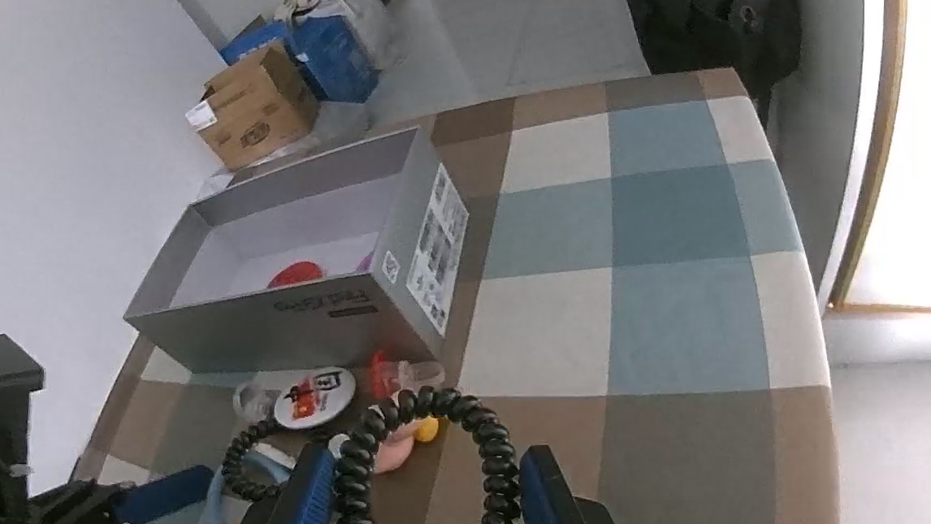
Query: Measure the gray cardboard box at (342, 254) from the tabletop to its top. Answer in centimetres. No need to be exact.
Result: around 6 cm
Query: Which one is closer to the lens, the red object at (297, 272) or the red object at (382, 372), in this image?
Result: the red object at (382, 372)
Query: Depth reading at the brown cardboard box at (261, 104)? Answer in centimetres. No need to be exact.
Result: around 106 cm
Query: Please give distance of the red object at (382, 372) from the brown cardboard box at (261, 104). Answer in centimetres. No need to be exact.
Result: around 108 cm
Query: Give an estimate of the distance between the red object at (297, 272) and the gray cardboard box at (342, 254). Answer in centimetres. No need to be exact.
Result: around 3 cm
